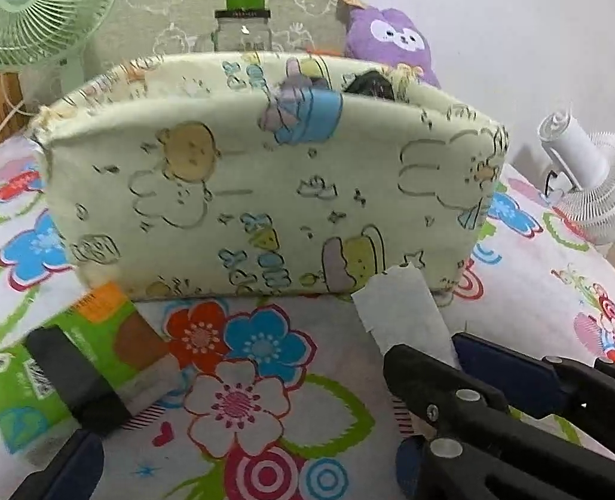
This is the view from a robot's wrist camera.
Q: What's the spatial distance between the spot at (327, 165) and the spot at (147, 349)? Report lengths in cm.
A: 9.6 cm
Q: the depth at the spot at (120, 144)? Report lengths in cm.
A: 11.2 cm
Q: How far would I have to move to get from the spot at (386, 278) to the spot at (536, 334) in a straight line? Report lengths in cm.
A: 11.3 cm
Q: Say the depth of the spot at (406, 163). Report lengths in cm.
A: 14.1 cm
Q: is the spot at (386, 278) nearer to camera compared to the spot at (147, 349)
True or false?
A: False
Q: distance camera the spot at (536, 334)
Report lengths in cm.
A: 18.6 cm
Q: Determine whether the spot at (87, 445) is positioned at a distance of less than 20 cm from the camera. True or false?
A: True
